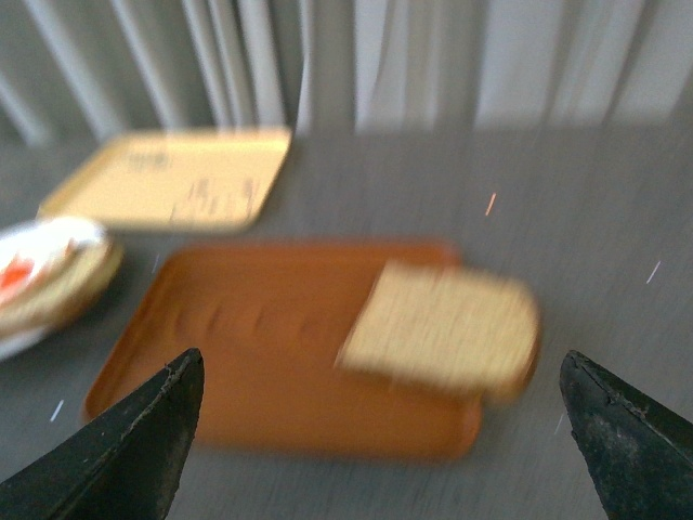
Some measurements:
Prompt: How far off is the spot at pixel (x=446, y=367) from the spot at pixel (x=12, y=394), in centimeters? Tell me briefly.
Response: The straight-line distance between the spot at pixel (x=12, y=394) and the spot at pixel (x=446, y=367) is 35.8cm.

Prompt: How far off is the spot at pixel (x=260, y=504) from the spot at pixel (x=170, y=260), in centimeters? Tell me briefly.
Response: The straight-line distance between the spot at pixel (x=170, y=260) and the spot at pixel (x=260, y=504) is 26.9cm.

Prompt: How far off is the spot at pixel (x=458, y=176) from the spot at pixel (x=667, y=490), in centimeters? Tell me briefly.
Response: The straight-line distance between the spot at pixel (x=667, y=490) and the spot at pixel (x=458, y=176) is 47.6cm.

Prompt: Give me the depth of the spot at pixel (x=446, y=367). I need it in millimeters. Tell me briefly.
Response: In camera coordinates, the spot at pixel (x=446, y=367) has a depth of 304mm.

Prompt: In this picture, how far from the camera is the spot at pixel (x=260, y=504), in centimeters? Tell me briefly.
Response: The spot at pixel (x=260, y=504) lies at roughly 27.9cm from the camera.

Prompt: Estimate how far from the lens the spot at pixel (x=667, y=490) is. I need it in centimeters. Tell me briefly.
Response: The camera sees the spot at pixel (x=667, y=490) at a depth of 7.0cm.

